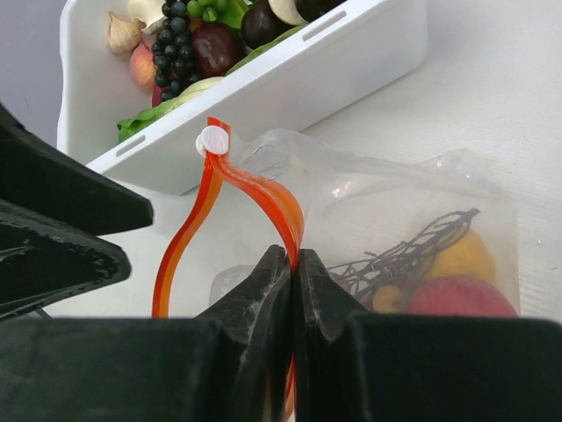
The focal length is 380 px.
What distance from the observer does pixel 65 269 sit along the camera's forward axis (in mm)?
154

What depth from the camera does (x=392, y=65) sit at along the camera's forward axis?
1.236 feet

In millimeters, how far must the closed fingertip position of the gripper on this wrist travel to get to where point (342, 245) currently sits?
248

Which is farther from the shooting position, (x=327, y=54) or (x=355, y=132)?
(x=355, y=132)

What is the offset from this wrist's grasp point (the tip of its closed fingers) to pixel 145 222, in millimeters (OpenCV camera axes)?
(-81, -11, 68)

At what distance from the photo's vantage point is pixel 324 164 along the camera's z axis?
421 millimetres

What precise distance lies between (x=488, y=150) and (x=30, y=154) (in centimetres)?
35.8

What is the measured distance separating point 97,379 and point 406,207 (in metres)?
0.365

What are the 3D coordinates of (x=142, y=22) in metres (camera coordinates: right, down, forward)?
(-0.193, -0.264, 0.535)

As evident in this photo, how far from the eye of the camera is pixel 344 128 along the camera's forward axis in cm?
42.8

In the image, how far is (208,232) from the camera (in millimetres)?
483

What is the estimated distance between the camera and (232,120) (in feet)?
1.251

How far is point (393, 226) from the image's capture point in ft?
1.213

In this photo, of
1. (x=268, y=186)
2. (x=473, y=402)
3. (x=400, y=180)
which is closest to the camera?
(x=473, y=402)

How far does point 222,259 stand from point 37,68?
0.408m

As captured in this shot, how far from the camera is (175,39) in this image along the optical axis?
48.2cm

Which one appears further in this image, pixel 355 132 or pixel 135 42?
pixel 135 42

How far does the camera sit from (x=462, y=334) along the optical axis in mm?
33

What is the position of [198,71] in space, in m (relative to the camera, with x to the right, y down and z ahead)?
(-0.106, -0.179, 0.490)

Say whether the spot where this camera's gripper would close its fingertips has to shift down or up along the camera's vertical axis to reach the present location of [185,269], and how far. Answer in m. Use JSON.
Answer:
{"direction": "down", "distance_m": 0.056}

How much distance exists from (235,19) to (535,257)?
17.33 inches

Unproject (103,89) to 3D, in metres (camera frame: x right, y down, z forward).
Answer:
(-0.234, -0.161, 0.507)

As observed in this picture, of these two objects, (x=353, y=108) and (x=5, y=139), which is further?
(x=353, y=108)

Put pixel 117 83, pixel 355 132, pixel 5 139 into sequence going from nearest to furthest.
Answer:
pixel 5 139 → pixel 355 132 → pixel 117 83

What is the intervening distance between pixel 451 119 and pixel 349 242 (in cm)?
16.1

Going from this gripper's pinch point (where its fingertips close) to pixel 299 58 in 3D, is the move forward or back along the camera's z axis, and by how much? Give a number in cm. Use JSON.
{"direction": "forward", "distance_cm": 15.7}

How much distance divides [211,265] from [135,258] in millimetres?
133
